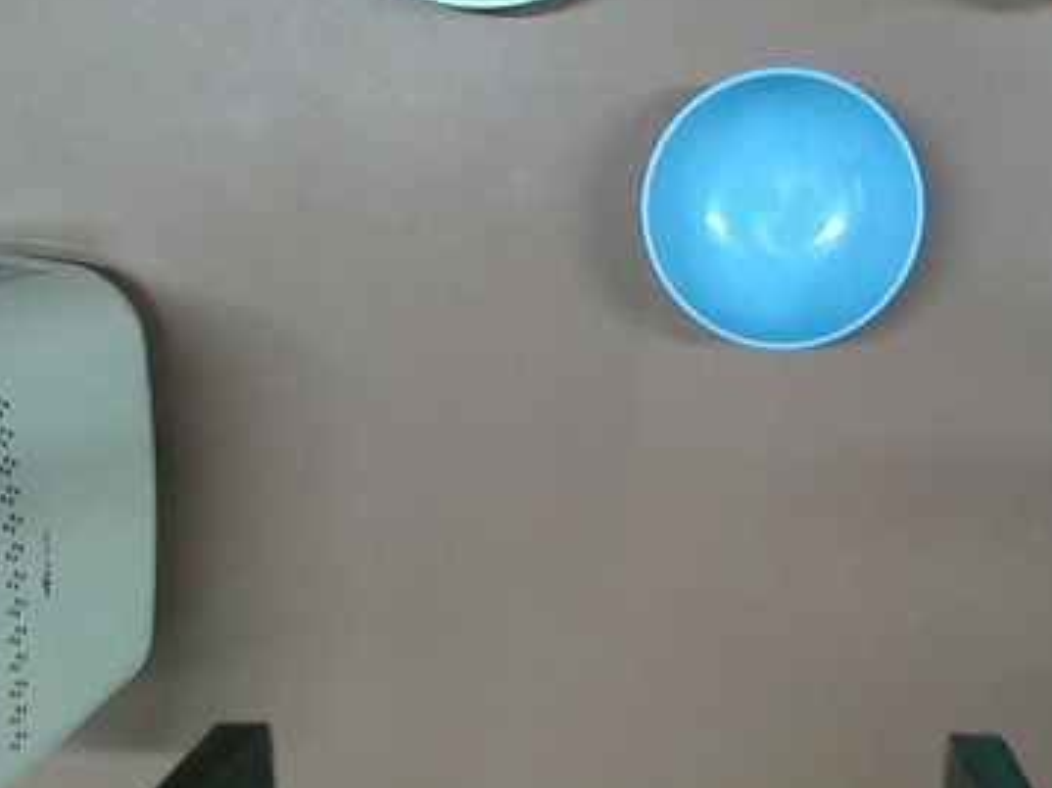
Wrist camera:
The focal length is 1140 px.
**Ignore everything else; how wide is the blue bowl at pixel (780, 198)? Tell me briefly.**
I'd put it at 5.3 inches.

